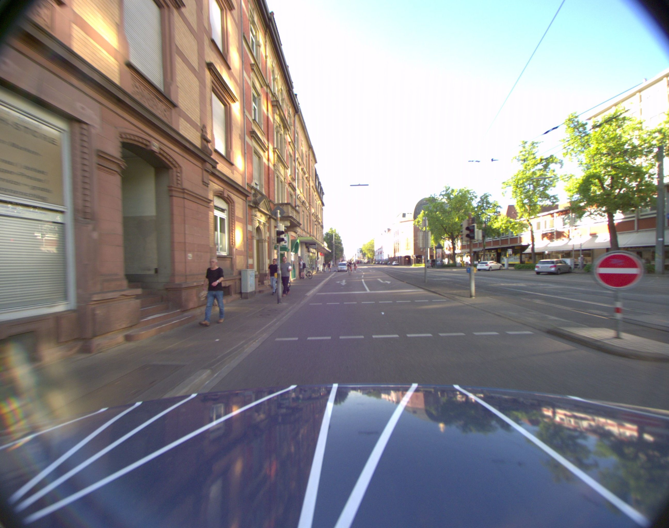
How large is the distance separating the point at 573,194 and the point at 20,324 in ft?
122

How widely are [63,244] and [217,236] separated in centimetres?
521

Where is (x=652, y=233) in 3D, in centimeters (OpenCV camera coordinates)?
(3008, -318, 2232)

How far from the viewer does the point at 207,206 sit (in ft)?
23.9

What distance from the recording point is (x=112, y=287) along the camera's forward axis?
439 cm

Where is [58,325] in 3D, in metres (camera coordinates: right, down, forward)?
(-4.40, 0.93, 3.73)

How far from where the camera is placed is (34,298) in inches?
139

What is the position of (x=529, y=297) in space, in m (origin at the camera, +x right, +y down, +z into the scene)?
(8.00, 1.29, 9.70)

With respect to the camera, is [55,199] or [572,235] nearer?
[55,199]

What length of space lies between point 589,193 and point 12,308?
3280cm

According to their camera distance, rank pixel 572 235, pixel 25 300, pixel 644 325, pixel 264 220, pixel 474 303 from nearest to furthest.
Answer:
1. pixel 25 300
2. pixel 644 325
3. pixel 474 303
4. pixel 264 220
5. pixel 572 235

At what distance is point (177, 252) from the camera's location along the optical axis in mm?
6193

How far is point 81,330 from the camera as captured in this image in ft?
12.7

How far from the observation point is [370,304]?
9.73 m

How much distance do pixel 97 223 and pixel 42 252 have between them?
32.7 inches

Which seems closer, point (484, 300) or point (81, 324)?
point (81, 324)

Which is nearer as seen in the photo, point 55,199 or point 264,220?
point 55,199

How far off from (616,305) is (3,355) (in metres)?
14.7

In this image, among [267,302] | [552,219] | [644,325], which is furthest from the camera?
[552,219]

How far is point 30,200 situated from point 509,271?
40191 mm

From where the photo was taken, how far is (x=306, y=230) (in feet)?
86.7

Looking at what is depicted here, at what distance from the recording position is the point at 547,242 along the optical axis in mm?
34189

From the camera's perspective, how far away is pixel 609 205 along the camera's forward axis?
19.7 metres
